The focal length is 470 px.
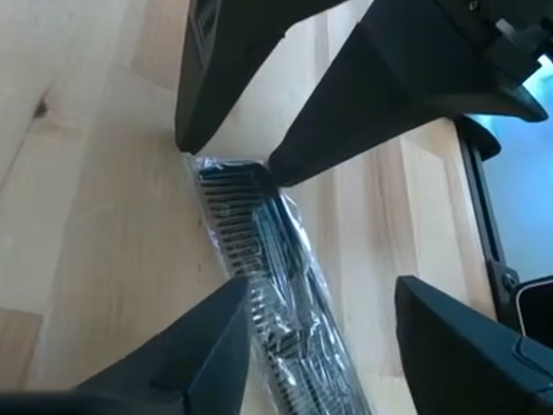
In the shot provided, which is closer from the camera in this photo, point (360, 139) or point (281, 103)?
point (360, 139)

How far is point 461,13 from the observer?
0.378 ft

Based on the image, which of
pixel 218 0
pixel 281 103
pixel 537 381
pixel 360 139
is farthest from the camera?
pixel 281 103

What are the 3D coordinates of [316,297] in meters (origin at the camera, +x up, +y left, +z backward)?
(-0.031, -0.014, -0.161)

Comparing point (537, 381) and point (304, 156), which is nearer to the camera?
point (537, 381)

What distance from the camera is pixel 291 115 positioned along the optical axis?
0.194m

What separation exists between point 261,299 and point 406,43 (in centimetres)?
8.6

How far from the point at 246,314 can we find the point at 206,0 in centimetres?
7.7

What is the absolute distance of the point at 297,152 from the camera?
0.474 ft

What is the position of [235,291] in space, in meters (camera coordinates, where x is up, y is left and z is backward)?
(-0.017, 0.008, -0.093)

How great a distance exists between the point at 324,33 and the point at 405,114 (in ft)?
0.396

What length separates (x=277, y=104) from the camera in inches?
7.52

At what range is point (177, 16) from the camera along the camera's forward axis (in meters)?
0.172

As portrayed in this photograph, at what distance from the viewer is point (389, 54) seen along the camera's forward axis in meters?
0.127

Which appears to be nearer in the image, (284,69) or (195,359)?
(195,359)

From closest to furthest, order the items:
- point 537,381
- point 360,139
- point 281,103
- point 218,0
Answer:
point 537,381 < point 218,0 < point 360,139 < point 281,103

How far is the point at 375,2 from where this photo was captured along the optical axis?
13.2 centimetres

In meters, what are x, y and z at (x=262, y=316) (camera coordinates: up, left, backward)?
(-0.034, 0.004, -0.145)

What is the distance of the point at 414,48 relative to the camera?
123mm

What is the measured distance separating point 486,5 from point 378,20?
3.0 cm

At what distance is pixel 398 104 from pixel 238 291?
2.70 inches

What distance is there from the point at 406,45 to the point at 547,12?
0.110 ft

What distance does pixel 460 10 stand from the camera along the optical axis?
0.115m
